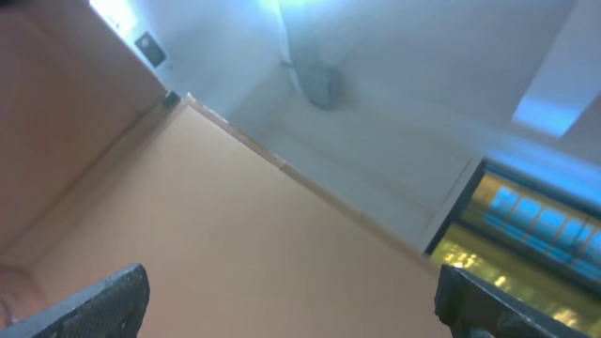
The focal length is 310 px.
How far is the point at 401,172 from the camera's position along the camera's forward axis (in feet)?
8.161

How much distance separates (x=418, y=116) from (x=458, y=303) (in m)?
2.665

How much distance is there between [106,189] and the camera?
1.060m

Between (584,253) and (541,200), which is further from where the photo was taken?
(541,200)

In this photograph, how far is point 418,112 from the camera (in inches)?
98.39

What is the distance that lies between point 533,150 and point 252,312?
2.230 metres

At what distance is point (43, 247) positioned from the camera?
0.991 metres

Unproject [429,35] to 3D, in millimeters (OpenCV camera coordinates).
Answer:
(889, -895, 2033)

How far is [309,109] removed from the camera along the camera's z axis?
2995 mm

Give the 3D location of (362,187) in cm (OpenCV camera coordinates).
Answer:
(53.3, 15.7, 251.7)

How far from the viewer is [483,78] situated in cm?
200.2

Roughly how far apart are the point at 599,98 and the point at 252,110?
244.8 cm

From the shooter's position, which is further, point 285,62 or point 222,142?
point 285,62

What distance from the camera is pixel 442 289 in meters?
0.093

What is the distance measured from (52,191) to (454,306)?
46.26 inches

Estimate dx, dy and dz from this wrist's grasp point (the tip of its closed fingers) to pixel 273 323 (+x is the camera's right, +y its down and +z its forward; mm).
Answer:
(-59, 352, 662)

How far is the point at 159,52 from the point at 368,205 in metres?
2.056

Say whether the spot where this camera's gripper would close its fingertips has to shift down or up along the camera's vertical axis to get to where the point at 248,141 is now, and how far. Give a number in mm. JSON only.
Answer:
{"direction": "up", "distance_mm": 127}

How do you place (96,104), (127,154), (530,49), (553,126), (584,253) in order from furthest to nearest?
(584,253)
(553,126)
(530,49)
(127,154)
(96,104)

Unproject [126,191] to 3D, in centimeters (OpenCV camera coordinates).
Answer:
(-59.1, 7.9, 104.6)

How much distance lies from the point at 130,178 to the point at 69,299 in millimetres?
1134

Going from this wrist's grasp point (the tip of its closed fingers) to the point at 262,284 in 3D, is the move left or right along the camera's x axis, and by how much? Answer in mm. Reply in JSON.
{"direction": "left", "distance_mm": 93}

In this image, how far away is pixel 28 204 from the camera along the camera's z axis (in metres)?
0.900

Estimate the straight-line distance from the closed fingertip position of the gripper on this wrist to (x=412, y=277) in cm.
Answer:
74.0

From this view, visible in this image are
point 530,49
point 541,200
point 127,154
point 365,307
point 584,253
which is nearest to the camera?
point 365,307

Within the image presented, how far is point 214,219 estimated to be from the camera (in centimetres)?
92.8
